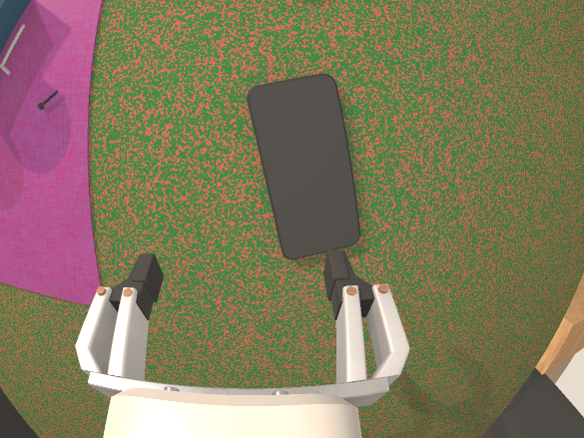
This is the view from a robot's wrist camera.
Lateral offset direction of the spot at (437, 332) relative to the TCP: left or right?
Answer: Right.
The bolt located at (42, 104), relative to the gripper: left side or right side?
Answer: Left.
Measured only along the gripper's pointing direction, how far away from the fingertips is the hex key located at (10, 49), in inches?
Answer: About 5.8 inches.
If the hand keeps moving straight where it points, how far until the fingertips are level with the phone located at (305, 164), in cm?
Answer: About 10.5 centimetres.
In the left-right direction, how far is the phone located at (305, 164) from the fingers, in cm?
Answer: Right by 4.7 centimetres.
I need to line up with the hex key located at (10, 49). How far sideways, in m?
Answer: Left by 0.242 metres.
